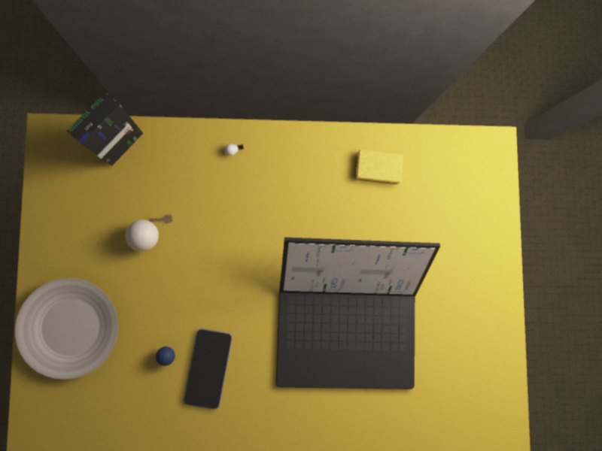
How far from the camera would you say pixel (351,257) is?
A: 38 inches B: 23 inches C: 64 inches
A: 38 inches

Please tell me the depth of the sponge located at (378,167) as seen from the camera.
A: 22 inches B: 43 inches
B: 43 inches

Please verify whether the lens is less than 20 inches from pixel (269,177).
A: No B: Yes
A: No

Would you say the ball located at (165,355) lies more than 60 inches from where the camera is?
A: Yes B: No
B: No

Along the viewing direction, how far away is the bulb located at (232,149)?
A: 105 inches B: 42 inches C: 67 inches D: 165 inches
B: 42 inches

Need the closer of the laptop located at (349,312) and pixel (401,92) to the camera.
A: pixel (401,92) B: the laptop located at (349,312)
B: the laptop located at (349,312)

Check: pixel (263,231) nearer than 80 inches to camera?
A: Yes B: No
A: Yes

